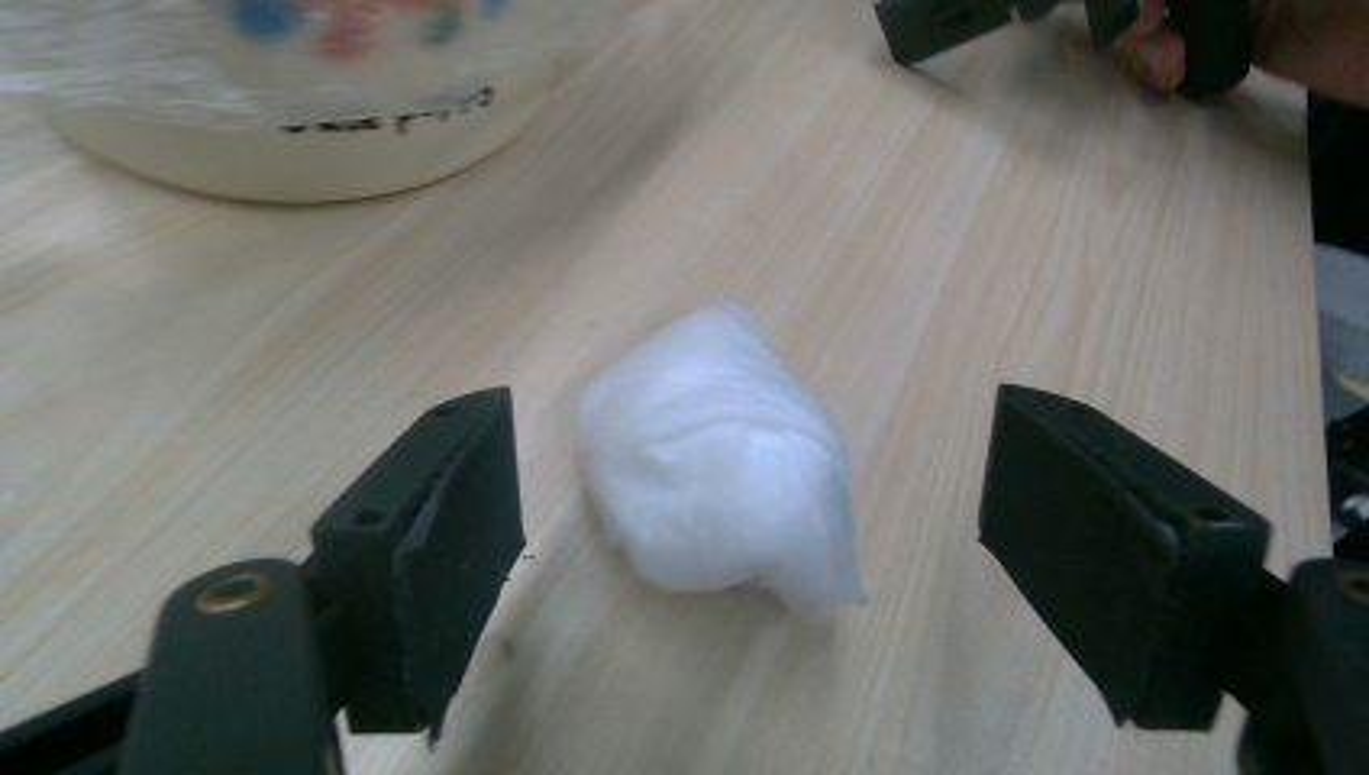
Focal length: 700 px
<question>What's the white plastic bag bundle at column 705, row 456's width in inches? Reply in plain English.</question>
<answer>It's about 1.6 inches across.</answer>
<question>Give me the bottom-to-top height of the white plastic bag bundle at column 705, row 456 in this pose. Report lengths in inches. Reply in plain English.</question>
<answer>Its top is 1.3 inches up.</answer>
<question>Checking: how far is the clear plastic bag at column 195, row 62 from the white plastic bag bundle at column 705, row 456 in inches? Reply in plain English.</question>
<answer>3.9 inches</answer>
